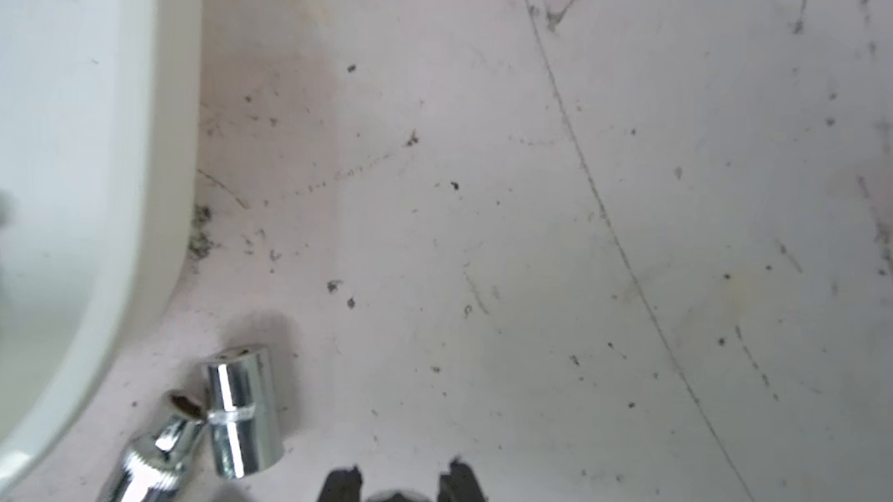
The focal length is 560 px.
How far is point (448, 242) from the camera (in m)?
0.154
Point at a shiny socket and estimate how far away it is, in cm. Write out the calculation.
Position in the image: (242, 399)
Edge pixels: (207, 416), (277, 407)
Size in the image = √((277 − 207)² + (416 − 407)²) = 71 px
Real size ≈ 1.7 cm
Depth = focal length × real size / size in the image = 560 × 1.7 / 71 = 13.4 cm
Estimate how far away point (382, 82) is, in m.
0.157
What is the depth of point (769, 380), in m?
0.155
